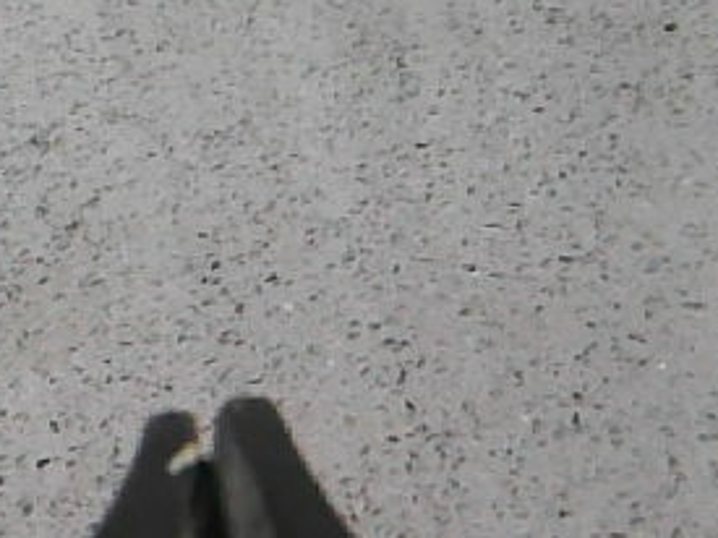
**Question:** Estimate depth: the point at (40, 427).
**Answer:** Looks like 28.3 centimetres.

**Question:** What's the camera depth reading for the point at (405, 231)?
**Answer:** About 30.6 centimetres.

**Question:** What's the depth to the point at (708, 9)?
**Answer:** About 34.3 centimetres from the camera.

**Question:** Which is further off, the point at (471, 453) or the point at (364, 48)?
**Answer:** The point at (364, 48), I'd say.

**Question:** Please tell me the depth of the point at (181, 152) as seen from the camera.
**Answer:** Approximately 33.3 centimetres.

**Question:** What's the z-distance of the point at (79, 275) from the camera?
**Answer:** The camera is 30.9 centimetres from the point at (79, 275).

